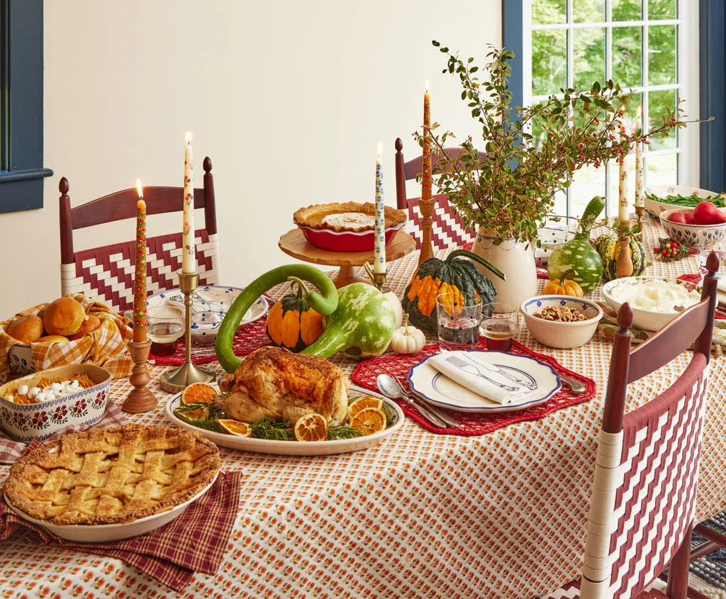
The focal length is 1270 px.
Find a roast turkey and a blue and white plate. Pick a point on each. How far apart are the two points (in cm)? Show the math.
Roast turkey: at (283, 388), depth ≈ 207.9 cm
Blue and white plate: at (473, 400), depth ≈ 220.7 cm
Offset across the image ≈ 32.3 cm
Depth offset = 220.7 - 207.9 = 12.8 cm
Distance = √(offset across the image² + depth offset²) = √(32.3² + 12.8²) = 34.7 cm
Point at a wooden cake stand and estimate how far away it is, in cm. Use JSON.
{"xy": [342, 259], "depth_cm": 265.5}
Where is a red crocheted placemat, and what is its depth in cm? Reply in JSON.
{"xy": [473, 420], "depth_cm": 216.8}
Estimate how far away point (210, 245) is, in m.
3.085
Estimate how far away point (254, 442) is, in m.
2.021
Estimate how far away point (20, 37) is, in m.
3.434
